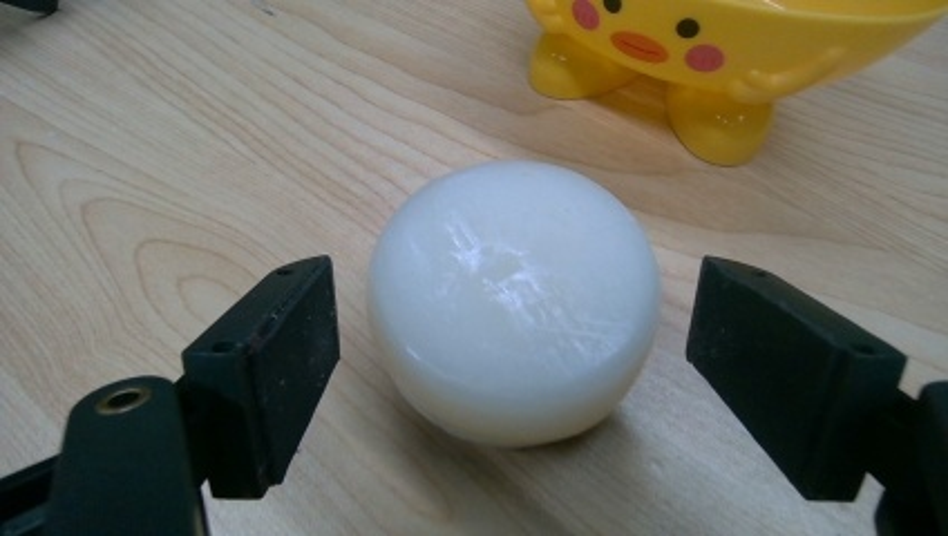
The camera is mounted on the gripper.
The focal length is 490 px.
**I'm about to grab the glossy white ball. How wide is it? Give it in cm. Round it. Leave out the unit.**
6

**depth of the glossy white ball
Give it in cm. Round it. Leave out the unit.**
10

